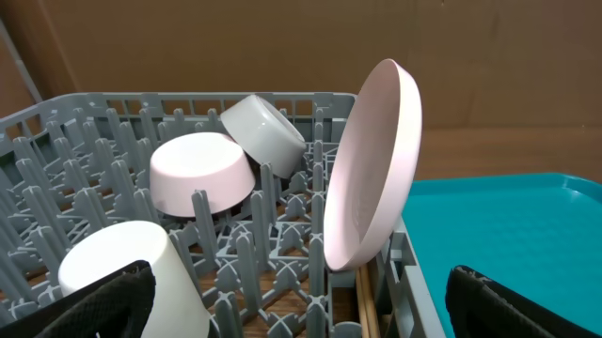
**Question:** If I wanted my jaws lined up with the teal tray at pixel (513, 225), how far would I slide sideways? Tell me briefly.
**Answer:** Should be 9.8 inches right.

**Question:** How much more must the gripper move forward for its fingers to be level with the teal tray? Tell me briefly.
**Answer:** Looks like 8.6 inches.

